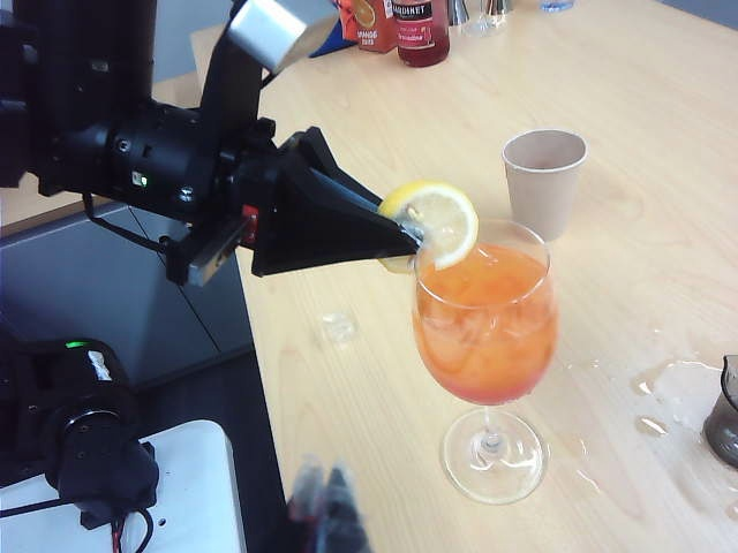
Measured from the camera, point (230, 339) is 53 inches away.
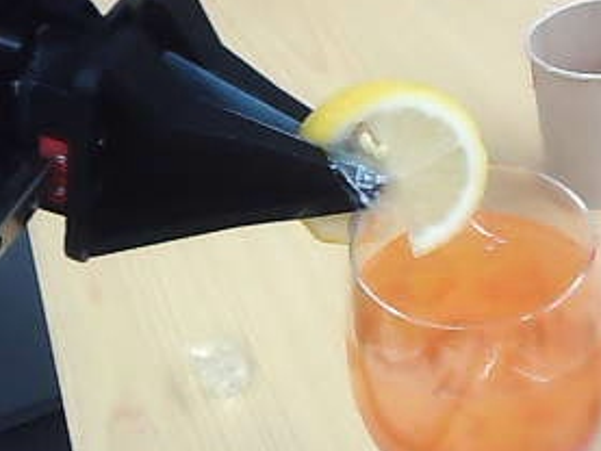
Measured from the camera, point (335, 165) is 10 inches away.
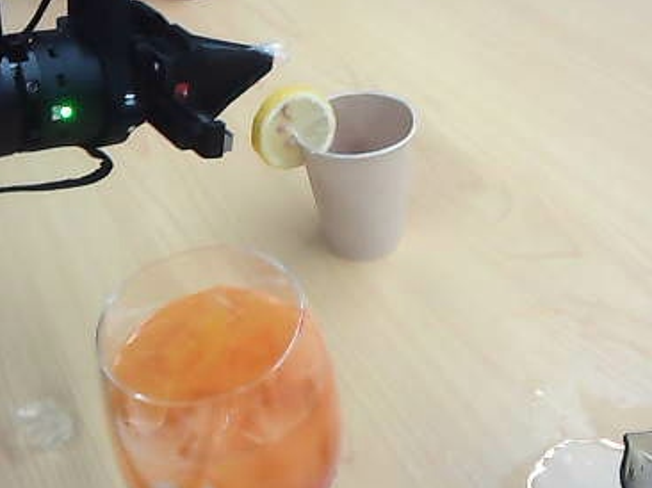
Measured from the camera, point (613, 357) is 19 inches away.
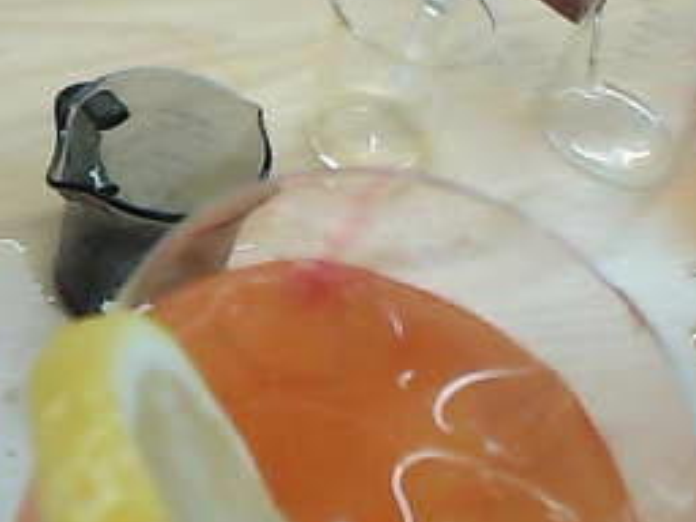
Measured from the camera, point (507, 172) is 18 inches away.
